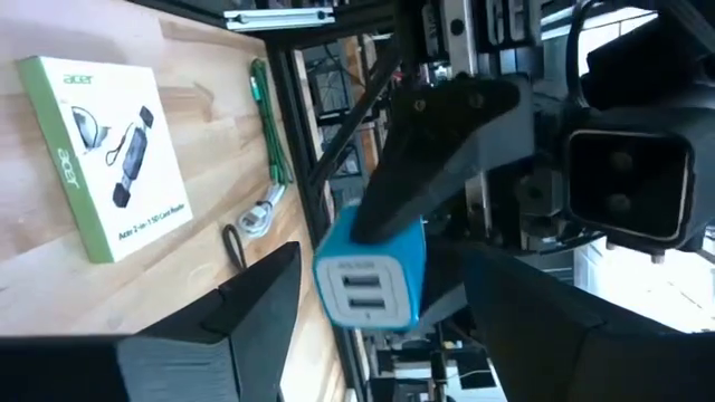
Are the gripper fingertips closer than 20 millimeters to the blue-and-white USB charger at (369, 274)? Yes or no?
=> yes
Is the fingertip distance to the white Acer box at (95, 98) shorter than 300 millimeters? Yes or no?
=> yes
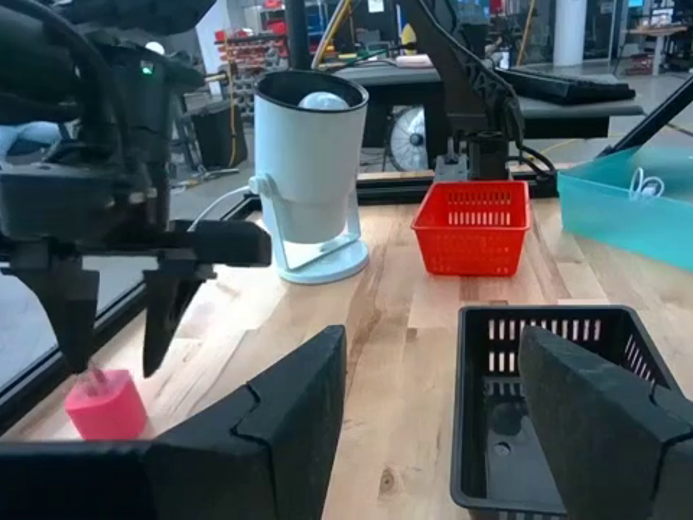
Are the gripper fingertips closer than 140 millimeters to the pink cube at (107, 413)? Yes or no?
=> no
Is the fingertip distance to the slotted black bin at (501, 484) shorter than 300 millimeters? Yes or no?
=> yes
